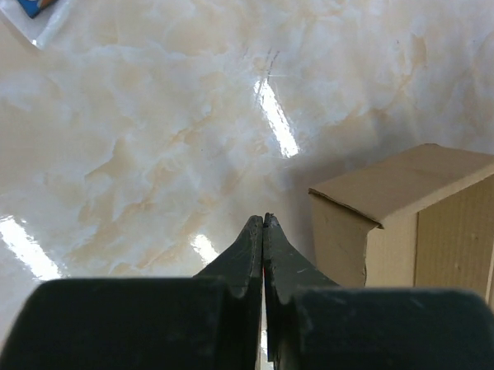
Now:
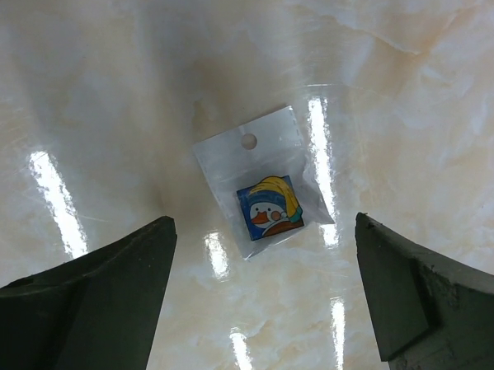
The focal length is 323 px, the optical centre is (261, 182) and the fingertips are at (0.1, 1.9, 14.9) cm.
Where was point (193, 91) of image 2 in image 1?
out of view
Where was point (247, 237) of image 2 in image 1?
[23, 13]
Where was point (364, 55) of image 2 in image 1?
out of view
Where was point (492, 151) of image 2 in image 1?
out of view
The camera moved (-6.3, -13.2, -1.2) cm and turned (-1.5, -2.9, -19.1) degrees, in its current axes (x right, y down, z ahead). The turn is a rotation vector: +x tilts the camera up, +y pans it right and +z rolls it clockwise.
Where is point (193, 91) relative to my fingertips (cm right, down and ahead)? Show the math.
Same point in image 1: out of view, so can't triangulate
Estimated depth ≈ 14.5 cm
Right of the camera = (x − centre x) × depth / focal length = (193 − 261) × 14.5 / 323 = -3.1 cm
Down from the camera = (y − centre y) × depth / focal length = (91 − 182) × 14.5 / 323 = -4.1 cm
Offset = (right, down, depth) − fingertips = (-3.1, -4.1, 14.5) − (0.1, 1.9, 14.9) = (-3.2, -6.0, -0.4) cm
Between the fingers? no
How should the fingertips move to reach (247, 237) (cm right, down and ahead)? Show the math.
Same point in image 1: (23, 13)
Lens distortion: small
With the camera's turn undone = (23, 13) rotated by (1.5, 2.9, 19.1) degrees = (111, -58)
Parallax in y = -58 − 237 = -295 px
Pixels from centre = -58 − 182 = -240 px
Depth = (focal length × move down − pixels from centre × move ahead) / parallax = (323 × (-13.2) − (-240) × (-1.2)) / (-295) = (-4263.6 − 288) / (-295) = -4551.6 / (-295) = 15.4 cm
Right of the camera = (x − centre x) × depth / focal length = (247 − 261) × 15.4 / 323 = -0.7 cm
Down from the camera = (y − centre y) × depth / focal length = (237 − 182) × 15.4 / 323 = 2.6 cm
Offset = (right, down, depth) − fingertips = (-0.7, 2.6, 15.4) − (0.1, 1.9, 14.9) = (-0.8, 0.7, 0.5) cm
Between the fingers? yes
